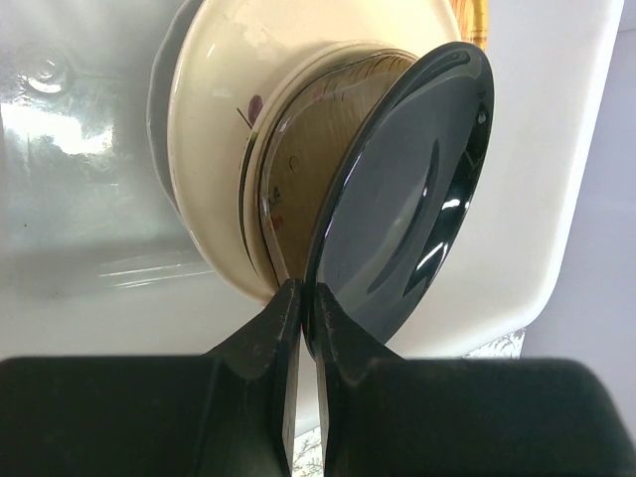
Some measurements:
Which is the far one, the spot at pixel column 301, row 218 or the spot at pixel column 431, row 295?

spot at pixel column 431, row 295

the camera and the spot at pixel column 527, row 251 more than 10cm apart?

Yes

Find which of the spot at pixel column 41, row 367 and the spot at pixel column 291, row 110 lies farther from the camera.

spot at pixel column 291, row 110

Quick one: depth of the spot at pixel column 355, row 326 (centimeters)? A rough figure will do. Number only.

10

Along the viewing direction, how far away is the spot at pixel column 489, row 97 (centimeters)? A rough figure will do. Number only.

19

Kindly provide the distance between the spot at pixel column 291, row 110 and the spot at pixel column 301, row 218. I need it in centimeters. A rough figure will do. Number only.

5

